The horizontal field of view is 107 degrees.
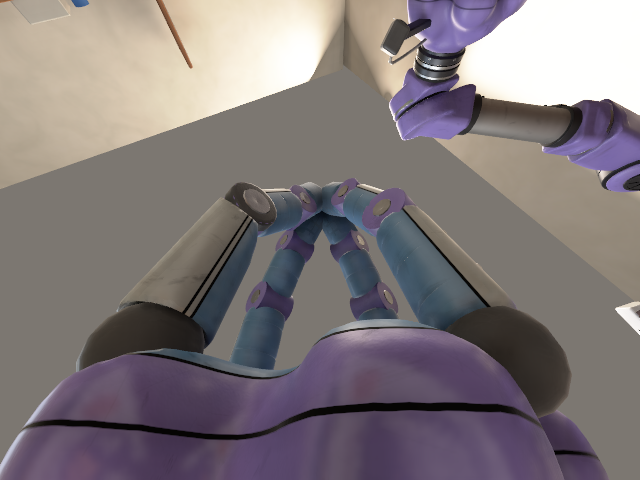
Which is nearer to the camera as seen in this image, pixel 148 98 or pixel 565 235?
pixel 565 235

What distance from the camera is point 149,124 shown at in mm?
2647

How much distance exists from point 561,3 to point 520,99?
47.1 centimetres

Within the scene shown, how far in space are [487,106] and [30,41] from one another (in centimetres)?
321.9

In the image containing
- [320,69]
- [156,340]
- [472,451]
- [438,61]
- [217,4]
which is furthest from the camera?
[320,69]

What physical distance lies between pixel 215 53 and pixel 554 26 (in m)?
2.75

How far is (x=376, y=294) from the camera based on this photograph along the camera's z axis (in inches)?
5.40

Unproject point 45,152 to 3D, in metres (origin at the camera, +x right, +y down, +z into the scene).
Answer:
(-2.790, -0.889, 2.399)

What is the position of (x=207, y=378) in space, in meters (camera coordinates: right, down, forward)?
(-0.022, 0.027, 0.046)

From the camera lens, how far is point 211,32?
7.578 ft

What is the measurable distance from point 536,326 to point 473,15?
0.32m

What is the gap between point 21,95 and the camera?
203.3 centimetres

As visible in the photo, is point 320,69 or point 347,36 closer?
point 347,36

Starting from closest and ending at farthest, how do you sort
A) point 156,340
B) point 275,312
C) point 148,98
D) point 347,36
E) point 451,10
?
point 156,340 → point 275,312 → point 451,10 → point 148,98 → point 347,36

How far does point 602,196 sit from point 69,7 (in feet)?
12.46

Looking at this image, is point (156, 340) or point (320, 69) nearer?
point (156, 340)

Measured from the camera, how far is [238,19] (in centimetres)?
233.2

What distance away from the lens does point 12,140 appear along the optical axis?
2218mm

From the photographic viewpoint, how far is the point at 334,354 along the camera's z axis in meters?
0.03

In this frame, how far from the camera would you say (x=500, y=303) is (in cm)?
5.4

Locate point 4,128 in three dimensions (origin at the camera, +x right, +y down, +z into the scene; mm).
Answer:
(-2852, -1008, 2134)

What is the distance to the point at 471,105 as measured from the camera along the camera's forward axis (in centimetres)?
35.2
